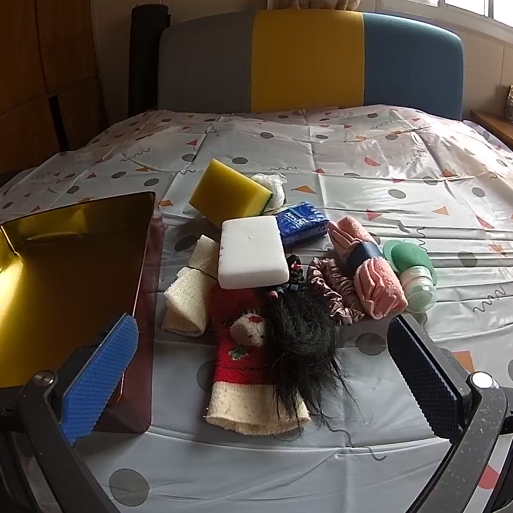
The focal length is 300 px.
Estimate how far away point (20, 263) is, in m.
0.328
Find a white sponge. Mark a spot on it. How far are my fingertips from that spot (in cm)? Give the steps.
Where the fingertips would meet: at (264, 309), depth ≈ 12.9 cm
White sponge: at (252, 259), depth ≈ 25.3 cm
Ahead = object depth - fingertip depth = 25.3 - 12.9 = 12.4 cm
Right of the fingertips ≈ -0.9 cm
Down from the fingertips ≈ -0.9 cm
Total distance = √(ahead² + right² + down²) = √(12.4² + (-0.9)² + (-0.9)²) = 12.5 cm
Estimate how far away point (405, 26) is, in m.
0.757
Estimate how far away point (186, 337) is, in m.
0.245
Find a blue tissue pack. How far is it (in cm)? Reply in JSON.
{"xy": [300, 221], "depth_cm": 34.5}
